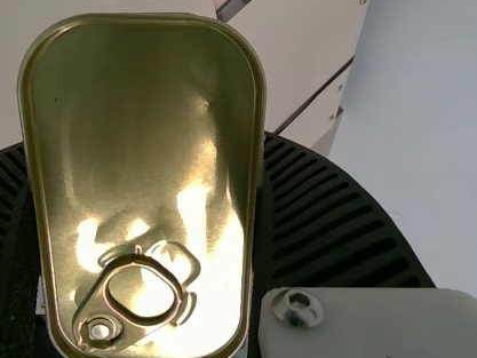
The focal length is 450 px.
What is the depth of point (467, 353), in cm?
6.0
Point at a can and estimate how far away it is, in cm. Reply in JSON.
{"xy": [143, 133], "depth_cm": 10.4}
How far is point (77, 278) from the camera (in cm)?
11.2
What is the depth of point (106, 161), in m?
0.10
